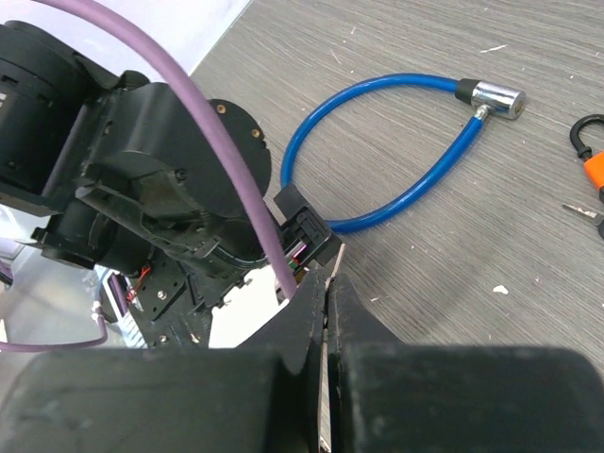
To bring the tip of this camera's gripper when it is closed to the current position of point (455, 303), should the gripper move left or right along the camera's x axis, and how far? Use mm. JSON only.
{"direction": "right", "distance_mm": 115}

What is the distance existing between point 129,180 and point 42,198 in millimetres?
43

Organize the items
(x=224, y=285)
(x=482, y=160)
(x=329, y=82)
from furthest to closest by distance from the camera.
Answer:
(x=329, y=82)
(x=482, y=160)
(x=224, y=285)

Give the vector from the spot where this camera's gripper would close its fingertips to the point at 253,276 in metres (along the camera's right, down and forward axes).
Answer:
(-0.041, 0.013, 0.127)

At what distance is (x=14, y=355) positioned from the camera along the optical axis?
25.38 inches

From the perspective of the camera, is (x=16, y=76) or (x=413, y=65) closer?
(x=16, y=76)

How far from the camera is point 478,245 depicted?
32.6cm

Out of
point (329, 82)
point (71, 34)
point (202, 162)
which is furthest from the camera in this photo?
point (71, 34)

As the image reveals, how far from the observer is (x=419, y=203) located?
1.214 feet

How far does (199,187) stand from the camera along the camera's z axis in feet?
0.609

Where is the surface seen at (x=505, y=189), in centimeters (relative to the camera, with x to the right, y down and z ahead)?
(17.2, -3.2, 33.1)

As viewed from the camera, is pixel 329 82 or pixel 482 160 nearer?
pixel 482 160

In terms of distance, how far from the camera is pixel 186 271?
1.648 feet

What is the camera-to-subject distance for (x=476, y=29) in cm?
40.7

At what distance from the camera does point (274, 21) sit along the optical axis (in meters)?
0.612

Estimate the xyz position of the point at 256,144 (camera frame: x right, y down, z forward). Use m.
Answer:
(-0.022, -0.040, 0.203)

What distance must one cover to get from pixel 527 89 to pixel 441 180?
0.112 m

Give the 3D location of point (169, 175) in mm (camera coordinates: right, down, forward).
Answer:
(-57, -22, 182)

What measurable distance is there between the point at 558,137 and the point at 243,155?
0.273 meters

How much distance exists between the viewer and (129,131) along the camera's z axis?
17.8cm

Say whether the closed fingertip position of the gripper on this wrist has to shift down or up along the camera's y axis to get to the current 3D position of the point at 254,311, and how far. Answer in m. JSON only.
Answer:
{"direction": "down", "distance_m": 0.034}

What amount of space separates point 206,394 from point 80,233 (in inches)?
18.77

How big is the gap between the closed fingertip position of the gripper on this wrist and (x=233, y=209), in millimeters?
71

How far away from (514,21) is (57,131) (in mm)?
404

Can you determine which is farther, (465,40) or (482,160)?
(465,40)

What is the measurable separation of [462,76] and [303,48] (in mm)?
237

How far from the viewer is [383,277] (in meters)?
0.363
